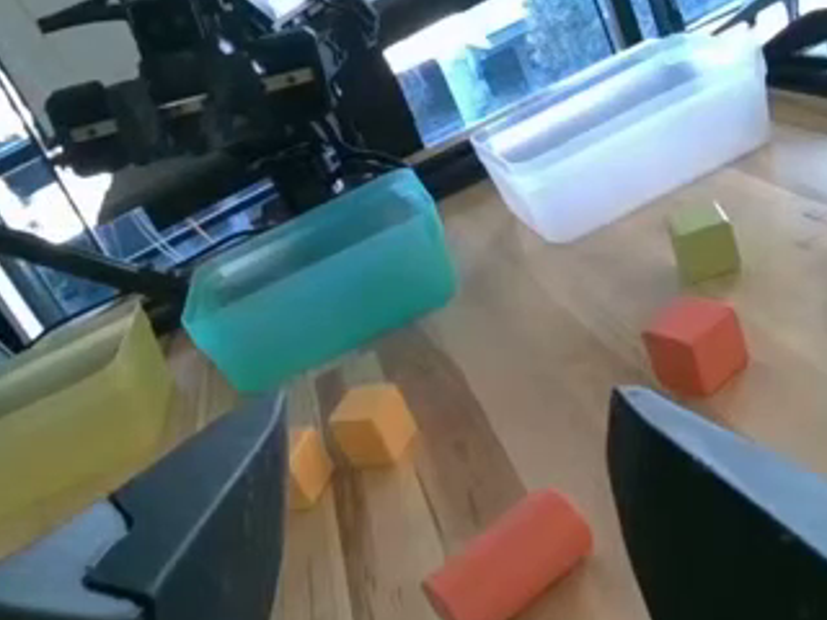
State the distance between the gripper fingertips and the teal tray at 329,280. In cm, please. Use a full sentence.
Measured at the fingertips, my distance to the teal tray at 329,280 is 44.3 cm.

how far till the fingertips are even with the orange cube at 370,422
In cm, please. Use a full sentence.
The approach depth from the fingertips to the orange cube at 370,422 is about 27.8 cm.

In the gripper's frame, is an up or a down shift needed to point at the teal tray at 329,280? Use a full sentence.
In the tool frame, the vertical direction toward the teal tray at 329,280 is down.

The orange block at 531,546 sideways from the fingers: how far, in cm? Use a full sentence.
I need to move sideways to line up with the orange block at 531,546, and the move is 4.6 cm right.

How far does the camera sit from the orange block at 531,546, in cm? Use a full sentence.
The estimated depth of the orange block at 531,546 from the camera is 30.8 cm.

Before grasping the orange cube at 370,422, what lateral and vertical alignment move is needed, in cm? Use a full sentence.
The end effector points straight at the orange cube at 370,422 after shifting 1.4 cm left and 16.3 cm down.

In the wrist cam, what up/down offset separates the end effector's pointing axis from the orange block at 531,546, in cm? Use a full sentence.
To line the gripper up with the orange block at 531,546 in its own frame, it must move 14.5 cm down.

